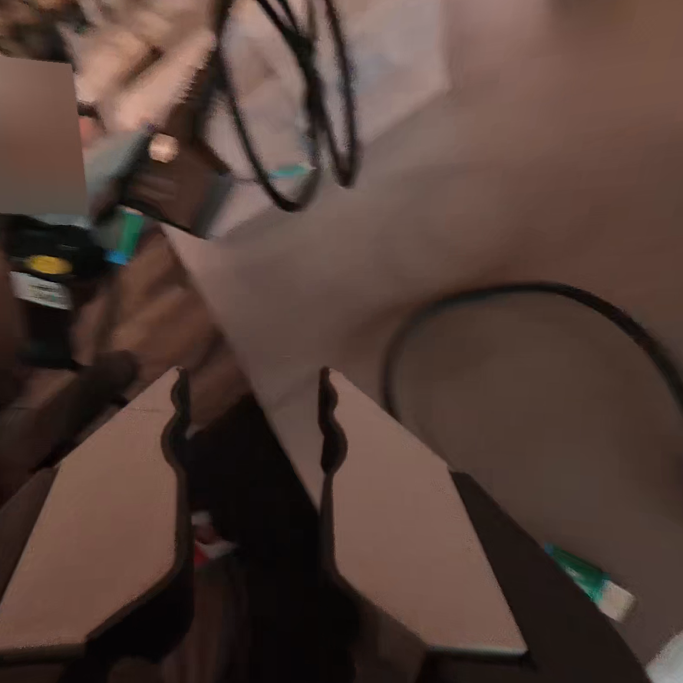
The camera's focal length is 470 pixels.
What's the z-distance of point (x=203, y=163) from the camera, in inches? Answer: 10.4 in
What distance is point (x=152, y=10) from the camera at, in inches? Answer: 50.6 in
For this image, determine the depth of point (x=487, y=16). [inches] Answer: 22.8 in
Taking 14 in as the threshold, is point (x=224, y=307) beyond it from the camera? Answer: Yes
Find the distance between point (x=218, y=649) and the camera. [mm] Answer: 357 mm
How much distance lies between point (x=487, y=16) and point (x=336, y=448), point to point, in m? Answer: 0.603 m
